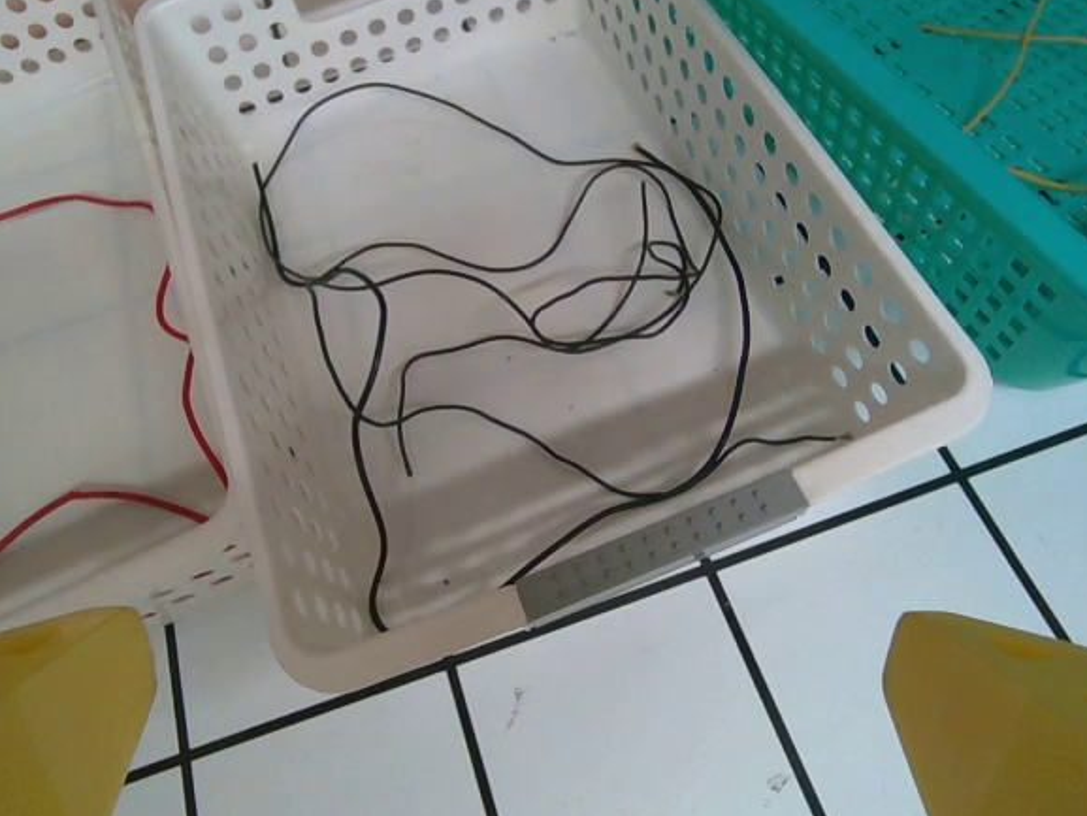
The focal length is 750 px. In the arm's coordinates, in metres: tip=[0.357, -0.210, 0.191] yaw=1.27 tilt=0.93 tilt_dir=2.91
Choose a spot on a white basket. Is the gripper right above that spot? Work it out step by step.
White basket: at (567, 31)
Going straight down, the gripper lands at: (560, 713)
Error right in the image: about 0.012 m
Error up in the image: about 0.321 m
Image right, in the arm's axes = (cos(yaw), sin(yaw)) = (cos(1.27), sin(1.27)) = (0.296, 0.955)
Image up, in the arm's axes = (-sin(yaw), cos(yaw)) = (-0.955, 0.296)
Move = error right * image right + error up * image up = 0.012 * (0.296, 0.955) + 0.321 * (-0.955, 0.296) = (-0.303, 0.106) m
New position = tip + move = (0.357, -0.210) + (-0.303, 0.106) = (0.054, -0.104) m
Length of the move = sqrt((-0.303)^2 + 0.106^2) = 0.321 m
Lined up (within 0.02 m)? 0.321 >= 0.02, so no
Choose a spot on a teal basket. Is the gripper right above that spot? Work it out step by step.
Teal basket: at (1014, 257)
Going straight down, the gripper lands at: (560, 713)
Error right in the image: about 0.138 m
Error up in the image: about 0.117 m
Image right, in the arm's axes = (cos(yaw), sin(yaw)) = (cos(1.27), sin(1.27)) = (0.296, 0.955)
Image up, in the arm's axes = (-sin(yaw), cos(yaw)) = (-0.955, 0.296)
Move = error right * image right + error up * image up = 0.138 * (0.296, 0.955) + 0.117 * (-0.955, 0.296) = (-0.071, 0.166) m
New position = tip + move = (0.357, -0.210) + (-0.071, 0.166) = (0.286, -0.044) m
Length of the move = sqrt((-0.071)^2 + 0.166^2) = 0.181 m
Lined up (within 0.02 m)? 0.181 >= 0.02, so no
